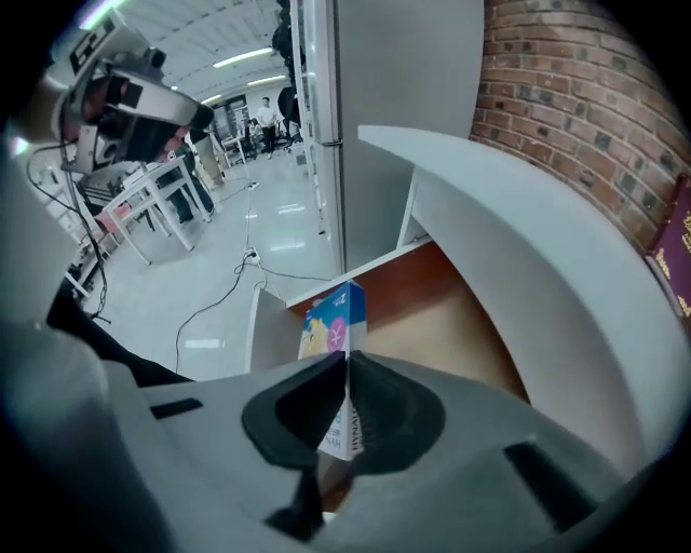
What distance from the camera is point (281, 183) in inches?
80.54

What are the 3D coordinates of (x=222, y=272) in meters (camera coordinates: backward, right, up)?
(-1.299, -1.159, -0.021)

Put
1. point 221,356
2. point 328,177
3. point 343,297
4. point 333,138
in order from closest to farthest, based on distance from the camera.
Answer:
point 343,297
point 333,138
point 328,177
point 221,356

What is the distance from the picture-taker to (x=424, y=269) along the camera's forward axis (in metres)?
0.243

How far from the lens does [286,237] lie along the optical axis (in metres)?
1.445

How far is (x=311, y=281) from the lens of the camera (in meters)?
1.180

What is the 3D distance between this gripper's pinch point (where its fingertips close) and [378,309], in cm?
18.9

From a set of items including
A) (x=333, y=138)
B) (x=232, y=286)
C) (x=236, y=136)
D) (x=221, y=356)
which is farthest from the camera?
(x=236, y=136)

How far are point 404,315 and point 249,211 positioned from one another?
2.135 m

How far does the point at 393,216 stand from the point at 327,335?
0.634 meters

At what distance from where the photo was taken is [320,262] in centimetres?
125.5

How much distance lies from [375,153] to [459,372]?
23.11 inches

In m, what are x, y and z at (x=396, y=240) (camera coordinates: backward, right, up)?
(-0.766, 0.241, 0.147)

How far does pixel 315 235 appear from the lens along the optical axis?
1.416 meters

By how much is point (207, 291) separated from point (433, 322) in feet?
5.607

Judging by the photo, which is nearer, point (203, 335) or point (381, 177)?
point (381, 177)

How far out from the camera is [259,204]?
180.2cm

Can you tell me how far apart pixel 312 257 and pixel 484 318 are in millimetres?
1206

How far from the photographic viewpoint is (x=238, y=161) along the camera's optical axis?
2833mm

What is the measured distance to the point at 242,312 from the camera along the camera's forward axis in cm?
108.7

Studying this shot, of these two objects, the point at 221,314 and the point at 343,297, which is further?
the point at 221,314

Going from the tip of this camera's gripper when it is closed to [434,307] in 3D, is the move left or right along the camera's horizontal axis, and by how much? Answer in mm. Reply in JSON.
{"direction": "right", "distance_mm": 153}

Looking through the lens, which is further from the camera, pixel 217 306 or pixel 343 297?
pixel 217 306

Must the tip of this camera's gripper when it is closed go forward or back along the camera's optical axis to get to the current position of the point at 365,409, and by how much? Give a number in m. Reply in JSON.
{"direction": "back", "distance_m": 0.021}

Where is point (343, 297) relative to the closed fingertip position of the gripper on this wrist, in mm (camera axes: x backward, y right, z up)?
(-33, 4, 30)

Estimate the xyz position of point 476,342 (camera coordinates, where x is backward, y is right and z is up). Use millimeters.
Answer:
(-196, 196, -110)

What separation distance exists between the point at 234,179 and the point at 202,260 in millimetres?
1901
